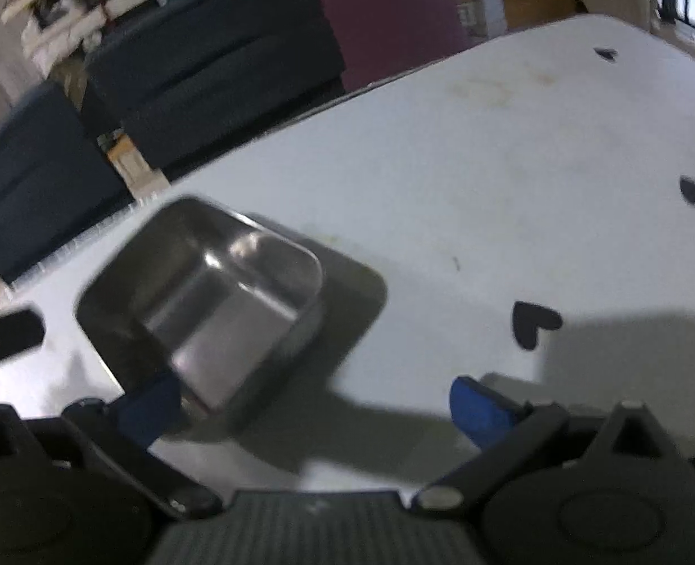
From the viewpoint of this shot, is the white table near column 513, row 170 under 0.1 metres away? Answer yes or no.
No
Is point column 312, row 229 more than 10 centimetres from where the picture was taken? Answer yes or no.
Yes
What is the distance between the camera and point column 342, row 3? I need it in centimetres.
133
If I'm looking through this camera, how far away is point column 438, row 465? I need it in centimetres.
16
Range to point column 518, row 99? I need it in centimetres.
29
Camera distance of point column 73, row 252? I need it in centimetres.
33
